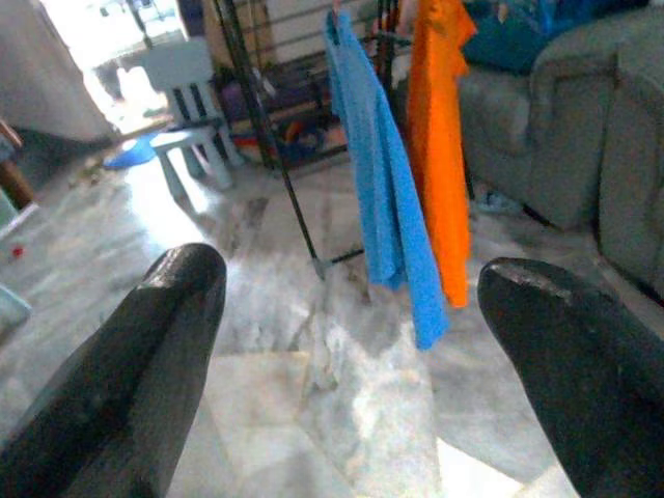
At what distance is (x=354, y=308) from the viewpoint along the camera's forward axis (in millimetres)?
1165

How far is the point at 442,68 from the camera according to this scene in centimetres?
66.1

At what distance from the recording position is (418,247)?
671mm

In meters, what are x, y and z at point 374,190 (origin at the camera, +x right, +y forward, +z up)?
(0.062, 0.690, 0.092)

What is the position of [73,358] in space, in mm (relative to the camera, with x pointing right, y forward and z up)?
(-40, 63, -17)

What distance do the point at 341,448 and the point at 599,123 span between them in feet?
2.97

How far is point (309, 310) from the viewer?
1189 mm

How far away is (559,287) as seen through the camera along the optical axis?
0.257 ft

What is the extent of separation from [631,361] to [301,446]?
913 mm

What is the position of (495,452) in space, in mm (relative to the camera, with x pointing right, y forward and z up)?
(302, 792, -391)

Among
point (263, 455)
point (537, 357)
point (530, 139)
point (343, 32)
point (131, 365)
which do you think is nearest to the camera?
point (131, 365)

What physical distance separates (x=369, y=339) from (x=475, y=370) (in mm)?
263

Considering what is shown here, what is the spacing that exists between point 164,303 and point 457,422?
0.90 m

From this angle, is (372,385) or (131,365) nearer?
(131,365)

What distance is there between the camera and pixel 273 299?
1.26 metres

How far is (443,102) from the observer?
638 millimetres

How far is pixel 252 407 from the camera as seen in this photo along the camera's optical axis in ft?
3.18

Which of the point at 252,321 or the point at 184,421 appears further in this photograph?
the point at 252,321

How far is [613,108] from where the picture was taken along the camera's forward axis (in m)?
0.88

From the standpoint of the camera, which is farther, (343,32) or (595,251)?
(595,251)

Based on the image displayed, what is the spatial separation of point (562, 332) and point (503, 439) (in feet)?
2.84

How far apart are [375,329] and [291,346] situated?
223 mm

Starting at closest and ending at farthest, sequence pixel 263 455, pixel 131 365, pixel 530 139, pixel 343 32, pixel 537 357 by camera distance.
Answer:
pixel 131 365 < pixel 537 357 < pixel 343 32 < pixel 263 455 < pixel 530 139
